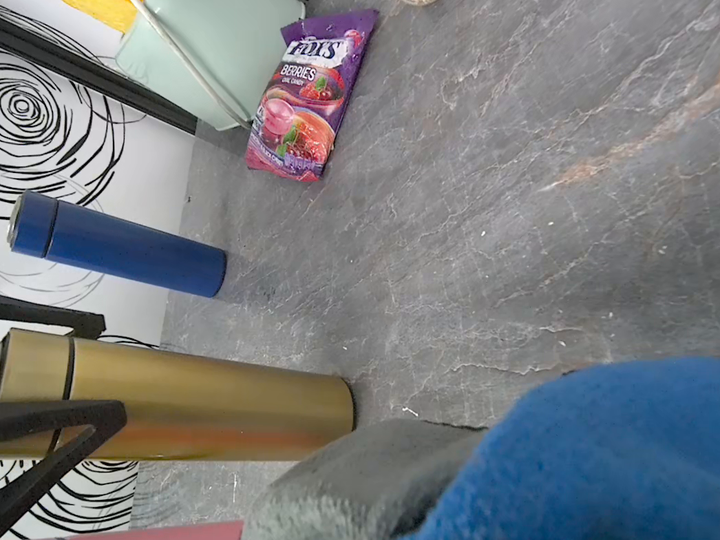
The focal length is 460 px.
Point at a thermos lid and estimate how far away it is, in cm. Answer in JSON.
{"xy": [34, 209], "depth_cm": 47.5}
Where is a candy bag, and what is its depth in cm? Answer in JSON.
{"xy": [304, 100], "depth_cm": 45.9}
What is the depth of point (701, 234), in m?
0.211
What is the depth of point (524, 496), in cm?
6.6
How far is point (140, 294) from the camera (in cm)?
81.1
